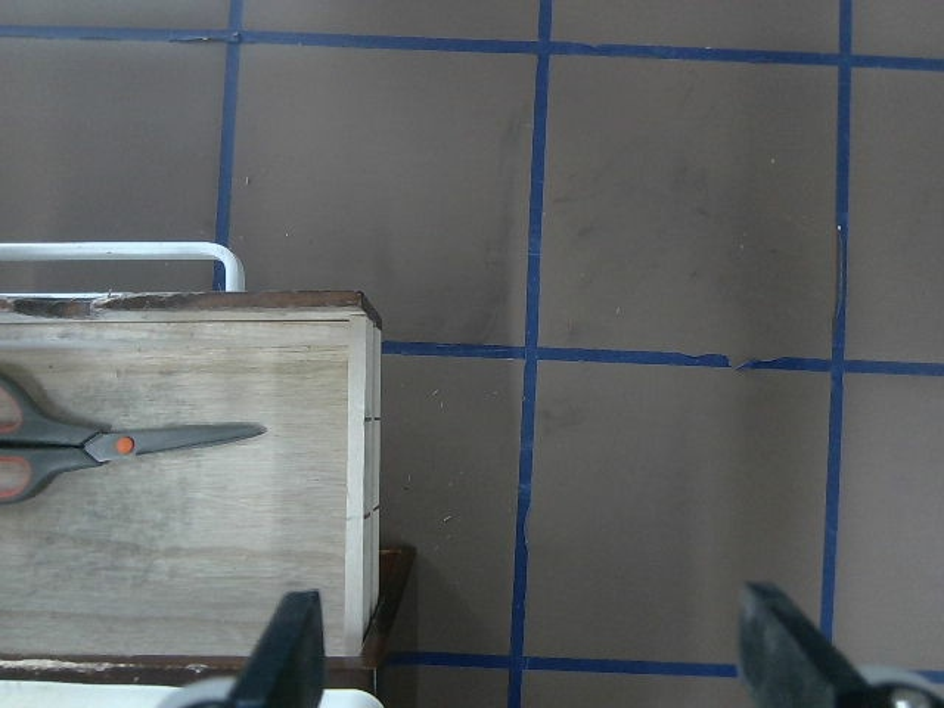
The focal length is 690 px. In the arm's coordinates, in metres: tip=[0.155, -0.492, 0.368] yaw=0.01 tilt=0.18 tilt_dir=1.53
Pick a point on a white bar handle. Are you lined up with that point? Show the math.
White bar handle: at (74, 250)
Going straight down, the gripper lands at: (492, 468)
Error right in the image ≈ -0.243 m
Error up in the image ≈ 0.143 m
Image right, in the arm's axes = (cos(yaw), sin(yaw)) = (cos(0.01), sin(0.01)) = (1.000, 0.010)
Image up, in the arm's axes = (-sin(yaw), cos(yaw)) = (-0.010, 1.000)
Move = error right × image right + error up × image up = -0.243 × (1.000, 0.010) + 0.143 × (-0.010, 1.000) = (-0.244, 0.141) m
Target = tip + move = (0.155, -0.492) + (-0.244, 0.141) = (-0.089, -0.351) m
Length of the move = √((-0.244)² + 0.141²) = 0.282 m
Lined up (within 0.02 m)? 0.282 ≥ 0.02, so no
